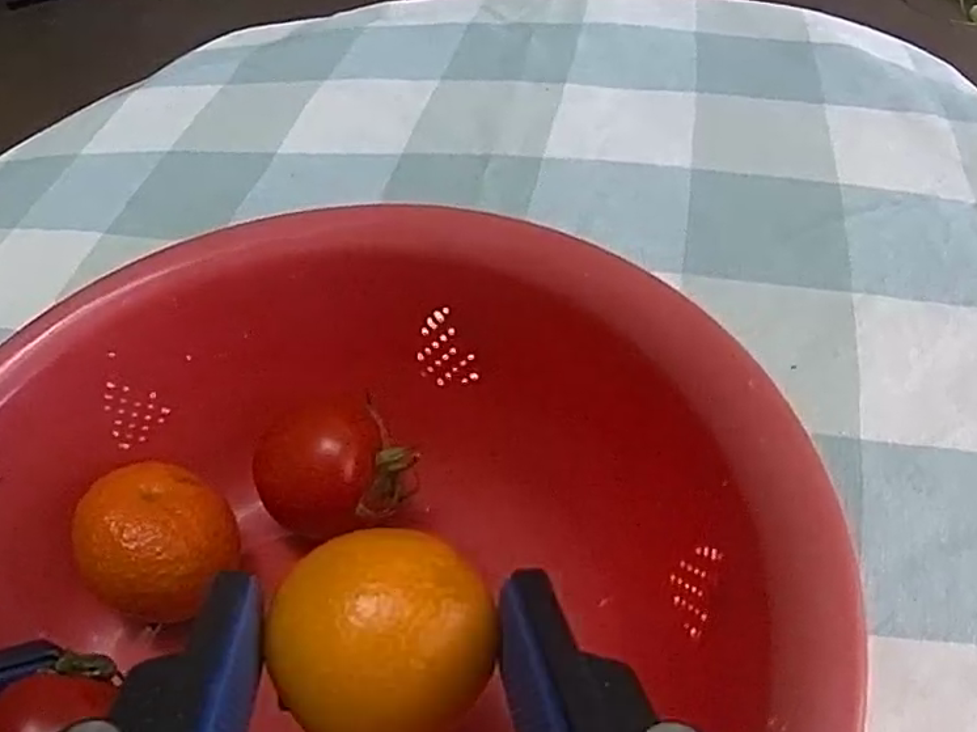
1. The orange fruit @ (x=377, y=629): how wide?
3.5 cm.
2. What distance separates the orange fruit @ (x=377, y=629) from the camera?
11.1 cm.
